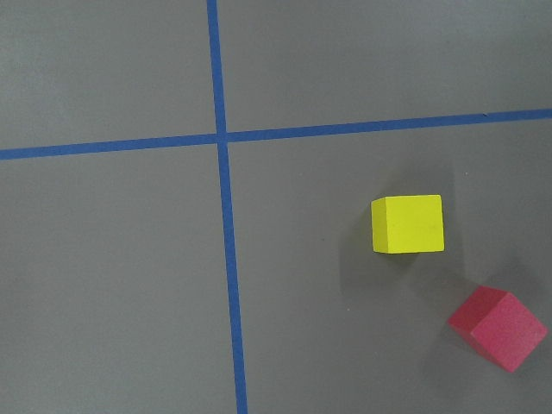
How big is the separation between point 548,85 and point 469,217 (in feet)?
0.52

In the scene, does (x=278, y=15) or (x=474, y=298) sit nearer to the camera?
(x=474, y=298)

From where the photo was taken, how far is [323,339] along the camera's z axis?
385mm

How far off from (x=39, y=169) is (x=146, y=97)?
4.92 inches

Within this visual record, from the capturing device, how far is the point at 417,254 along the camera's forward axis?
392 millimetres

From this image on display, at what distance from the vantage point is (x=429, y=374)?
38.6 centimetres

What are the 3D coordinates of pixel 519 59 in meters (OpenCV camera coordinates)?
(0.248, -0.152, 0.406)

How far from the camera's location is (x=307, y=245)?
1.279ft

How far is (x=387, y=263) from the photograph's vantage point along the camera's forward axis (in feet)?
1.28

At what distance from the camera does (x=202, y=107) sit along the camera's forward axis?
396 mm

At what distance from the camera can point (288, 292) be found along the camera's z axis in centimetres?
38.7

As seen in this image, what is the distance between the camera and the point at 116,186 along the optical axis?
390 millimetres

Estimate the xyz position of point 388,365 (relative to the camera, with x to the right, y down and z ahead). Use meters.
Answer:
(0.108, 0.151, 0.386)

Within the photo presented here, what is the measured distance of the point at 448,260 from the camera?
39.3cm

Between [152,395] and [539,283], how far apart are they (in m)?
0.39

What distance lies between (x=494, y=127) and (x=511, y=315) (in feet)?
0.60

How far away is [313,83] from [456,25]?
0.16m

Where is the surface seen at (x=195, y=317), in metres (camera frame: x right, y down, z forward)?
(-0.077, 0.104, 0.384)

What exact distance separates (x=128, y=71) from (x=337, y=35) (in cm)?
21.2
